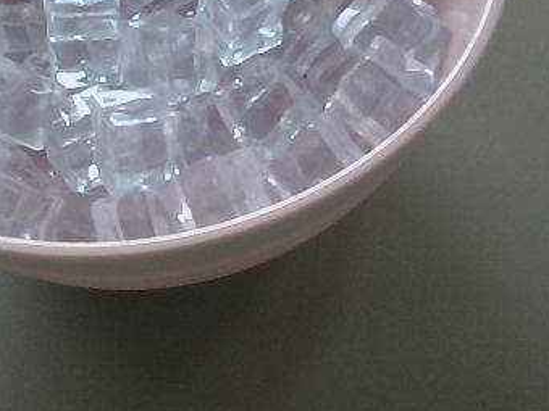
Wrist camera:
Let me know the depth of the spot at pixel (220, 36). Use cm. Format: JSON
=> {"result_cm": 23.5}
For the spot at pixel (139, 242) and the spot at pixel (368, 16), whose distance to the camera is larger? Format: JSON
=> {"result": "spot at pixel (368, 16)"}
The spot at pixel (401, 226) — depth, in cm? Format: JSON
=> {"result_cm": 26.9}
The spot at pixel (112, 373) to the spot at pixel (152, 363), how far, in cm? Format: JSON
=> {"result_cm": 1.4}
Need depth of the spot at pixel (152, 363) from the camera. Use cm. Format: JSON
=> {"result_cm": 24.6}
